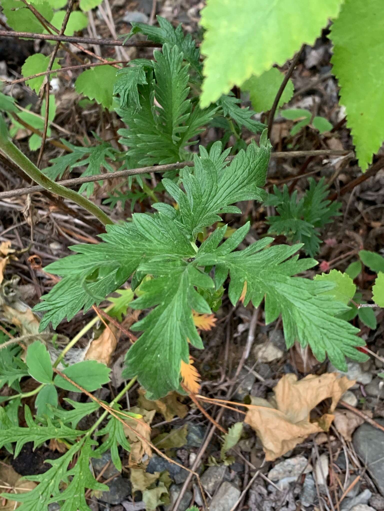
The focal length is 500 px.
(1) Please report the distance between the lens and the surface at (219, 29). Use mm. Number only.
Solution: 160
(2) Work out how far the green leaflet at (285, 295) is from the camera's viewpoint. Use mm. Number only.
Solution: 205
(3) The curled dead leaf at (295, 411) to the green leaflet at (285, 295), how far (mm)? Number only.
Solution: 114
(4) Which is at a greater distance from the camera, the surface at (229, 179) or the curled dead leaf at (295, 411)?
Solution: curled dead leaf at (295, 411)
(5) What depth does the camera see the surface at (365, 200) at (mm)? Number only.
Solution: 344
